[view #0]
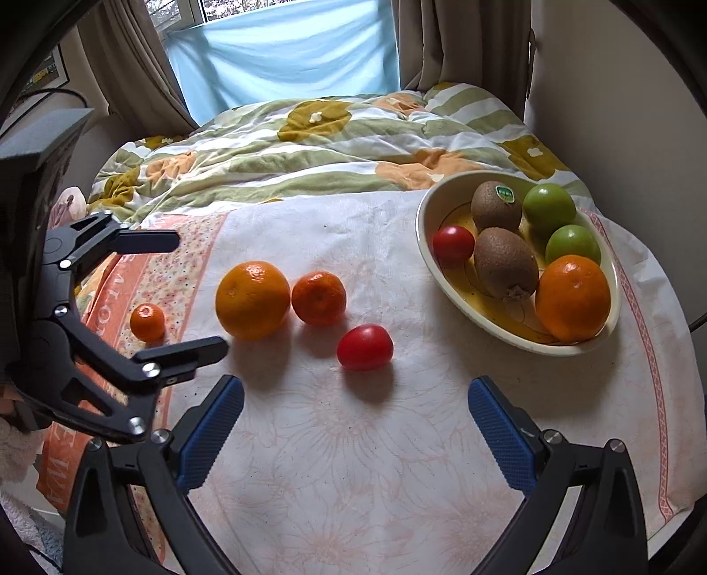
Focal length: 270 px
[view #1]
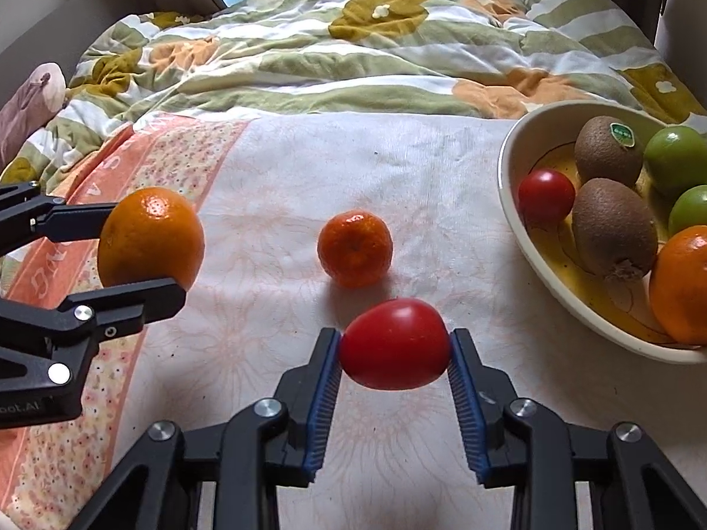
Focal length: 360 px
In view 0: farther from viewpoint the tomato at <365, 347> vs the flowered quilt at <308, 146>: the flowered quilt
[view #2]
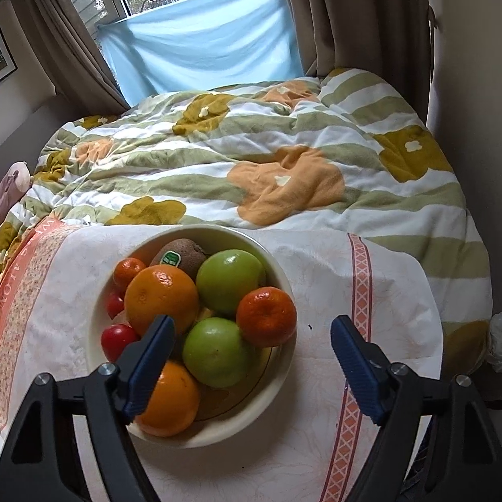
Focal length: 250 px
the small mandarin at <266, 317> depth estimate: 148 millimeters
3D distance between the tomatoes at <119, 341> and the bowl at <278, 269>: 130 millimeters
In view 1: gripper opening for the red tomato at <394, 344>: 34 millimeters
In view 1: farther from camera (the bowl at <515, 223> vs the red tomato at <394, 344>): the bowl
